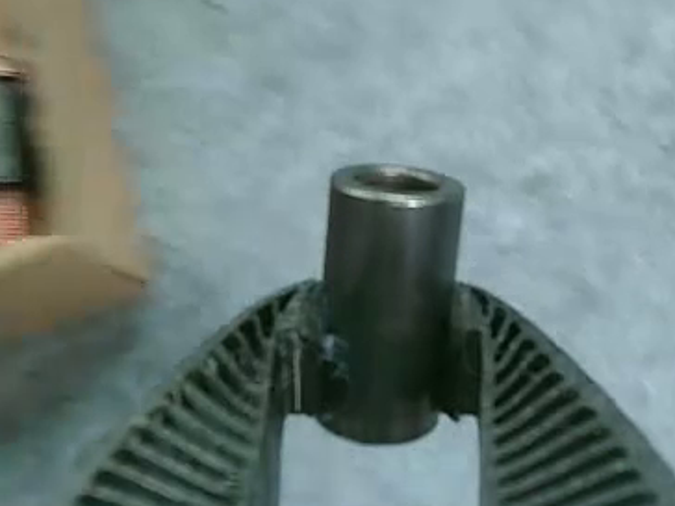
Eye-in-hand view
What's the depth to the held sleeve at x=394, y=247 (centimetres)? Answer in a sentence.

Looking through the camera, the held sleeve at x=394, y=247 is about 11.5 centimetres away.

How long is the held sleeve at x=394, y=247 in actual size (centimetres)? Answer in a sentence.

In the real world, the longest dimension of the held sleeve at x=394, y=247 is about 4.0 centimetres.

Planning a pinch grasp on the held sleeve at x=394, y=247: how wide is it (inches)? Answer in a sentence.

The real-world width of the held sleeve at x=394, y=247 is close to 0.7 inches.

